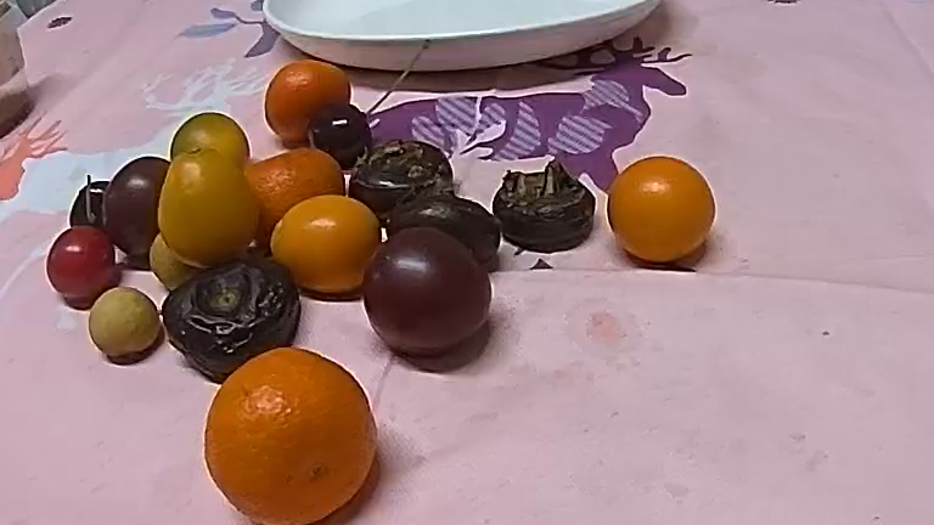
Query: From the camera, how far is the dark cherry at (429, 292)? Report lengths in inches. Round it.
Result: 8 inches.
